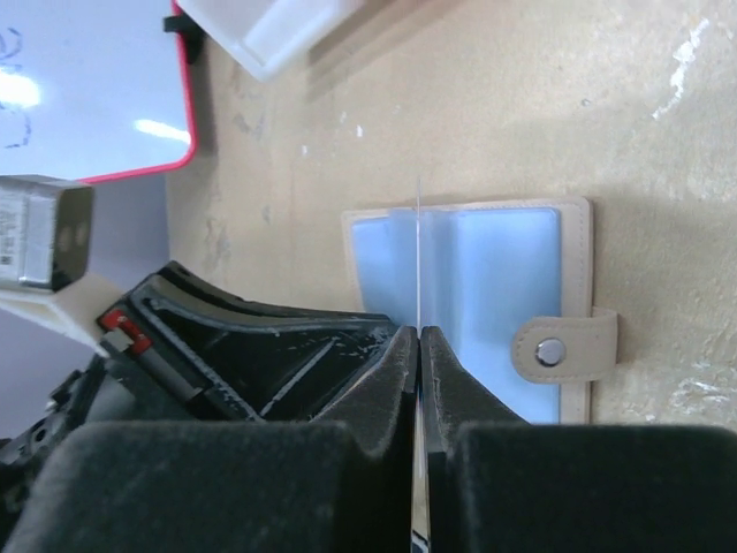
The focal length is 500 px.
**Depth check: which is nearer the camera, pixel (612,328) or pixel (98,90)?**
Pretty sure it's pixel (612,328).

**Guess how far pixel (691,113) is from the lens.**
I'd say 14.5 cm.

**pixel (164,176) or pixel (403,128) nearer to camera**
Pixel (403,128) is in front.

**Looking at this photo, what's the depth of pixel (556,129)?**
Somewhere near 18.7 cm.

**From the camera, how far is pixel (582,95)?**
It's about 17.7 cm away.

